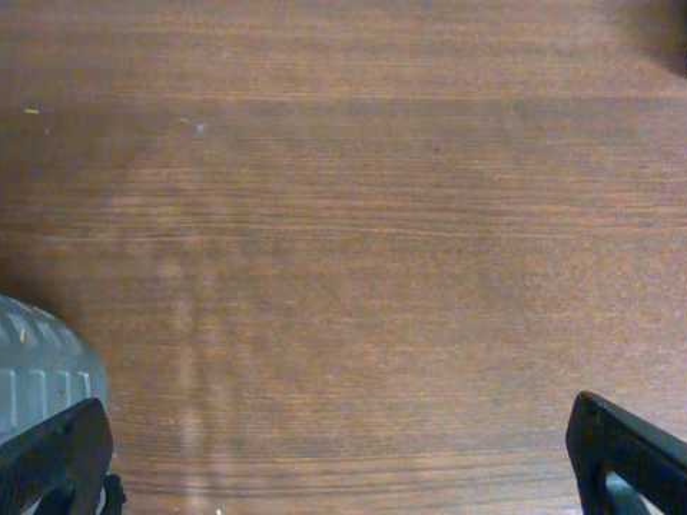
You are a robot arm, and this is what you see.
depth of point (417,472)	285 mm
estimated 3D distance, point (596,326) to point (219,273)	252 mm
camera range to point (63,120)	341 mm
Euclidean point (128,65)–point (508,272)	319 mm
distance camera to point (128,65)	351 mm
measured depth of point (508,272)	312 mm
lens-to-point (596,326) distance	303 mm
